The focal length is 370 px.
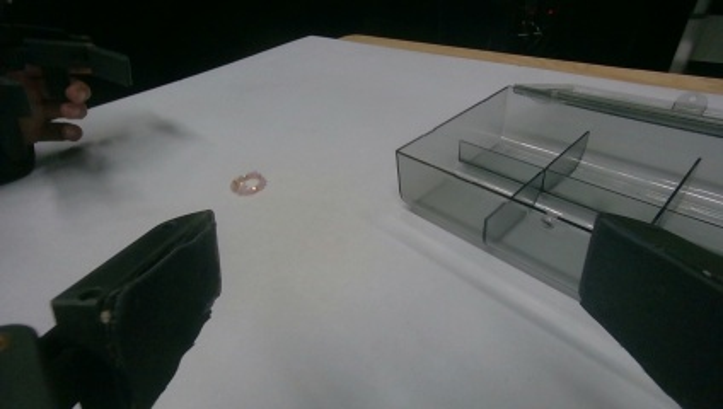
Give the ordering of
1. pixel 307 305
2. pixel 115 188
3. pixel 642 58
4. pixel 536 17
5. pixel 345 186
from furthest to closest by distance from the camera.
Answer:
1. pixel 536 17
2. pixel 642 58
3. pixel 115 188
4. pixel 345 186
5. pixel 307 305

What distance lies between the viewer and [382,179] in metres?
0.276

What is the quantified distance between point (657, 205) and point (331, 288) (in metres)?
0.195

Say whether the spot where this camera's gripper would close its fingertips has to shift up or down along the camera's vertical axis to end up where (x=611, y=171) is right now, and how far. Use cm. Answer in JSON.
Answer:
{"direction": "up", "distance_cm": 2.8}

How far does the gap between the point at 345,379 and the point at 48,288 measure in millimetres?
196

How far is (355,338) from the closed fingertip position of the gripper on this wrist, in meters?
0.084

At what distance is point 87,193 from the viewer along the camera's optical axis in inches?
12.18

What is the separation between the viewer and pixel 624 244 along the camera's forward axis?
0.243 feet

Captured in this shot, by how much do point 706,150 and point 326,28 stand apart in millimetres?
786

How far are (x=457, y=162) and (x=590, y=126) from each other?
9.0cm

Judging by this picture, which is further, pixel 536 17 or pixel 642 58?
pixel 536 17

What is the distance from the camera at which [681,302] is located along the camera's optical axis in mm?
63

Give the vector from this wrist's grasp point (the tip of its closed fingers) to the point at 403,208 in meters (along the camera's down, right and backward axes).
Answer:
(-0.003, 0.019, -0.134)

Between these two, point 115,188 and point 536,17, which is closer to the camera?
point 115,188

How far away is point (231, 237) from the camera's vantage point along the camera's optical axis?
0.243m

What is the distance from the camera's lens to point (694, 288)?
2.39 inches

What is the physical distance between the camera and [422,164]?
0.202 meters

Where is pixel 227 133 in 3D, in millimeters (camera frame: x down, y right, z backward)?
(-71, -134, -373)

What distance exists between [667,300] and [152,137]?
1.409ft

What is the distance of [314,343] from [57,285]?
6.79 inches

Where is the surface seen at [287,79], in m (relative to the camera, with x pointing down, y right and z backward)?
(-0.166, -0.097, -0.491)

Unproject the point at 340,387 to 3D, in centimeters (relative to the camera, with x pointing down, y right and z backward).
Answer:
(7.7, -0.9, -15.5)

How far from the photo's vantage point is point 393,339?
0.559ft

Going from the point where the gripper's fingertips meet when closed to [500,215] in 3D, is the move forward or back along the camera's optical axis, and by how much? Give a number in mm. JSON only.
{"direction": "forward", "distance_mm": 66}

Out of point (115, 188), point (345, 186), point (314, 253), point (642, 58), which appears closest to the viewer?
point (314, 253)

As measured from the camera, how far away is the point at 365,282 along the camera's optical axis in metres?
0.199

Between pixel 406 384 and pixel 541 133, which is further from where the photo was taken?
pixel 541 133
